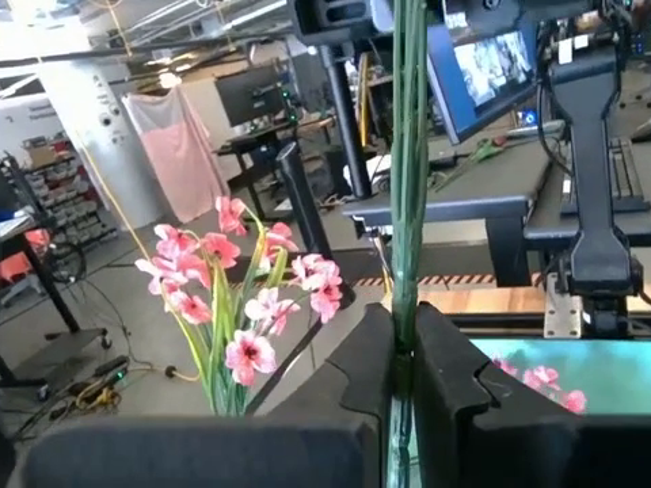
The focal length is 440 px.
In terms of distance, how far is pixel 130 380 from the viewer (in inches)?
104.66

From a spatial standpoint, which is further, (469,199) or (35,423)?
(35,423)

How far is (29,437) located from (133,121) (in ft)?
12.89

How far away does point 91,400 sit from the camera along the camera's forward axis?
8.417 feet

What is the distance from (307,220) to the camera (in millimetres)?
2565

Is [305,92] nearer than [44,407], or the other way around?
[44,407]

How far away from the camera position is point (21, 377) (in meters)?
2.87

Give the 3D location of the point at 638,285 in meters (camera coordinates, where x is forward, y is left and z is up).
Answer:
(0.530, -0.400, -0.053)

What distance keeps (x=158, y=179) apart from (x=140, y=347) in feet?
10.16

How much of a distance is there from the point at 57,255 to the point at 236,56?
3.33 metres

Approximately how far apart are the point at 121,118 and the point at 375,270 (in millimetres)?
4170

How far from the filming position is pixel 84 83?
17.242ft

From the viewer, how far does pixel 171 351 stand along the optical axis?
2.81m

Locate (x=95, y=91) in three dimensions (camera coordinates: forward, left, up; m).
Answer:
(5.327, 2.687, 1.790)

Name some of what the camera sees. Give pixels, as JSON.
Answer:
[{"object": "thin green stem", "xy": [403, 163]}, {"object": "blossoms", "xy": [243, 298]}]

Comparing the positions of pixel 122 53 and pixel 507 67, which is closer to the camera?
pixel 507 67

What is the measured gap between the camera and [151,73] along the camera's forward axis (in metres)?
5.48

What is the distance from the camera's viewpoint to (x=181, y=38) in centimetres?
545.4
